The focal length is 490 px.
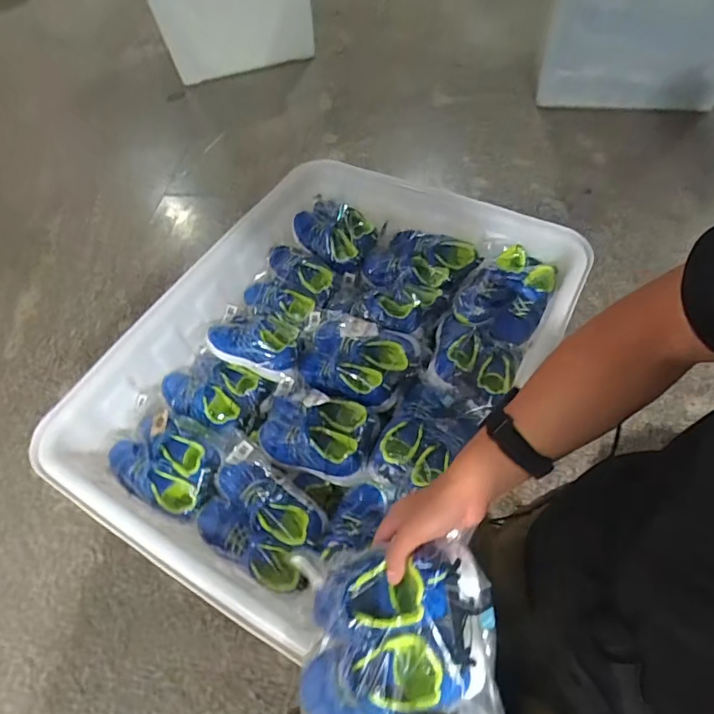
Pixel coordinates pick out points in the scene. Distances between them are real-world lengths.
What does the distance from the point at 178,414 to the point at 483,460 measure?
2.370ft

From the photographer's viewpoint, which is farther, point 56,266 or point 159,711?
point 56,266

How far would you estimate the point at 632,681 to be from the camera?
0.34 m

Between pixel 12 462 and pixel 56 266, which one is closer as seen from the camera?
pixel 12 462

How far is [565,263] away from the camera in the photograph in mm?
1090

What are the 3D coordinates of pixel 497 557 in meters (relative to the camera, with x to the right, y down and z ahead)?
(0.198, 0.283, 0.692)

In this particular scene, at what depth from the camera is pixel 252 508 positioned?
846mm

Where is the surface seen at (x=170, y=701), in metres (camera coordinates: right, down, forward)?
(-0.458, 0.844, 1.204)

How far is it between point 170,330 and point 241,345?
0.16 meters

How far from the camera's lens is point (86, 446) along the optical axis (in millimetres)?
942

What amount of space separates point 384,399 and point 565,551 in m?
0.55

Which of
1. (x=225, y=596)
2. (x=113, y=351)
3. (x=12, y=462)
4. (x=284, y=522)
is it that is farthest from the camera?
(x=12, y=462)

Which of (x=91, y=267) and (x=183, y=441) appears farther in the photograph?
(x=91, y=267)

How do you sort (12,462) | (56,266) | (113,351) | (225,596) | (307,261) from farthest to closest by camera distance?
1. (56,266)
2. (12,462)
3. (307,261)
4. (113,351)
5. (225,596)

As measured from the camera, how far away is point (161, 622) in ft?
4.23

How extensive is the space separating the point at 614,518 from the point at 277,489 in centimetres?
60.2

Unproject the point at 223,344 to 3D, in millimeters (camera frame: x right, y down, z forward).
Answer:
(-284, -26, 1043)

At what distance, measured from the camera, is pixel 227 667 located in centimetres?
122.5

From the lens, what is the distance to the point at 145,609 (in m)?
1.31

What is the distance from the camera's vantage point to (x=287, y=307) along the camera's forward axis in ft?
3.63

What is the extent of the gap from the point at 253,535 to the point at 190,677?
0.68m

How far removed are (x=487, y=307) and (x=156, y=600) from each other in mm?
1153

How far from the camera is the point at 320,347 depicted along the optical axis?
1.01m
